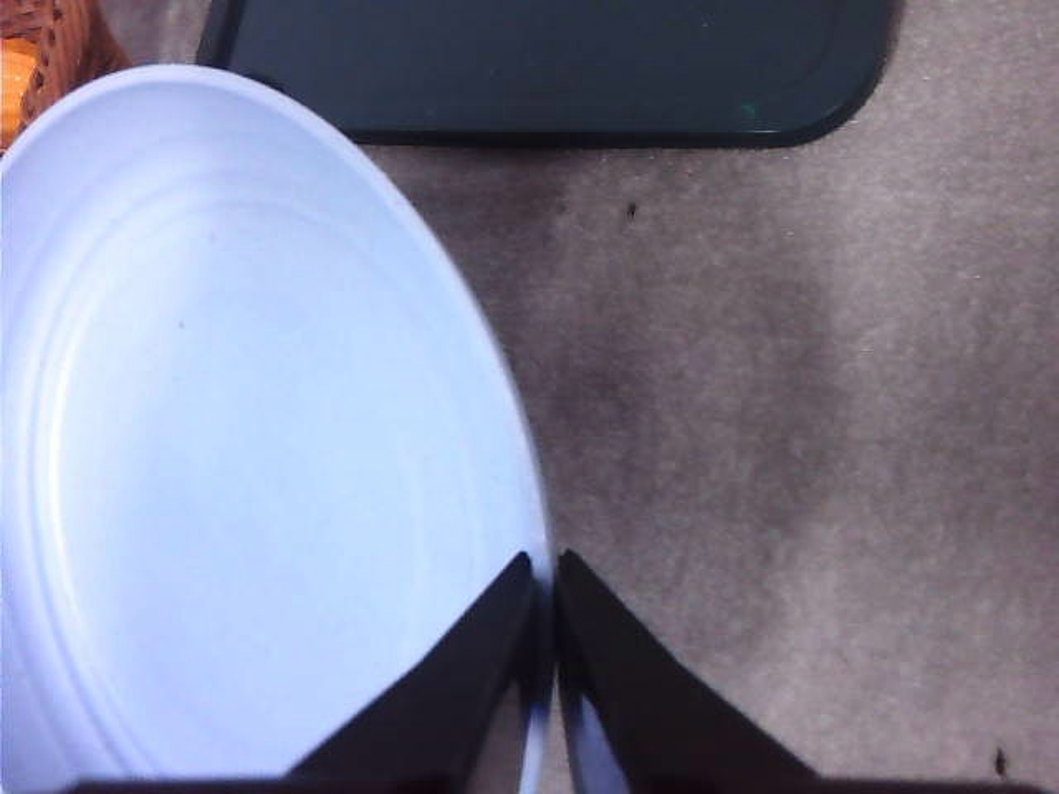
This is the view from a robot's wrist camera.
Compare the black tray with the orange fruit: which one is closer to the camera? the black tray
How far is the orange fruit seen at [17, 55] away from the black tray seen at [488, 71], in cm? about 20.3 cm
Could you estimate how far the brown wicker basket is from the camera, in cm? about 26.6 cm
